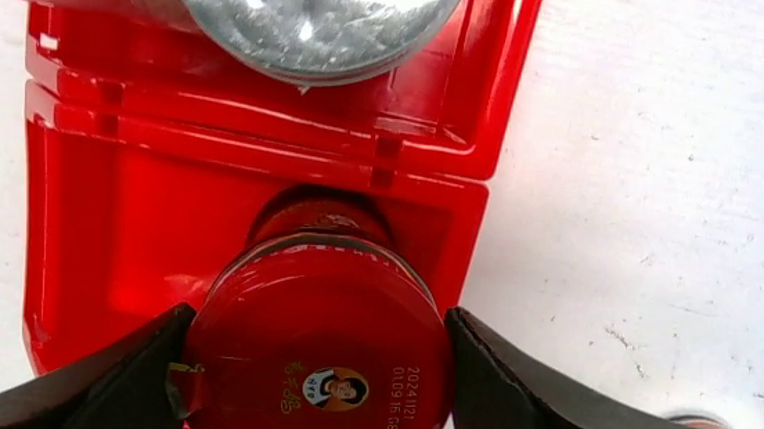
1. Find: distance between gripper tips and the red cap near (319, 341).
From the fingertips, the distance to the red cap near (319, 341) comes to 0.030 m.
